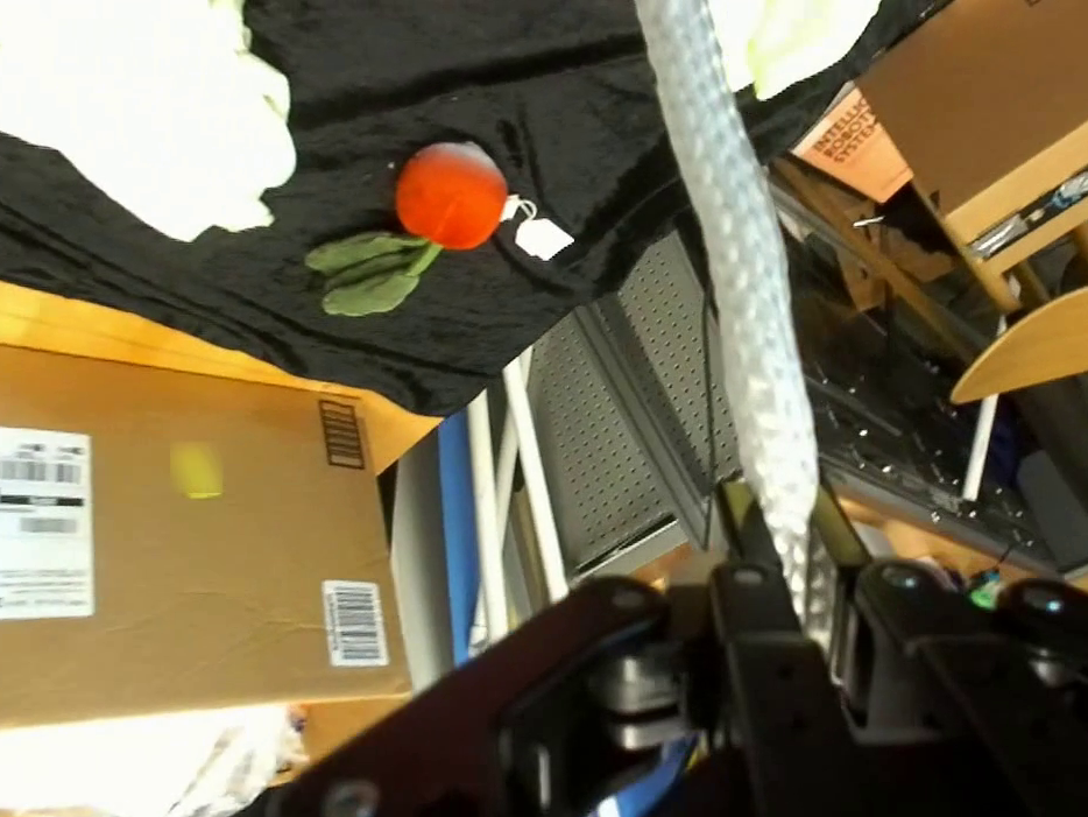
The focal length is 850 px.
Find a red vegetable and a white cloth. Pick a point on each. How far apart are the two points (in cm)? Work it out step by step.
Red vegetable: at (454, 188), depth ≈ 61.1 cm
White cloth: at (128, 83), depth ≈ 49.4 cm
Difference across the image ≈ 16.7 cm
Depth difference = 61.1 − 49.4 = 11.7 cm
Total distance = √(difference across the image² + depth difference²) = √(16.7² + 11.7²) = 20.4 cm
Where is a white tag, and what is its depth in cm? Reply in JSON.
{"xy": [4, 502], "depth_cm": 62.0}
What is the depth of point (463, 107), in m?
0.610
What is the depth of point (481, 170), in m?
0.623
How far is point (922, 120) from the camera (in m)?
1.098
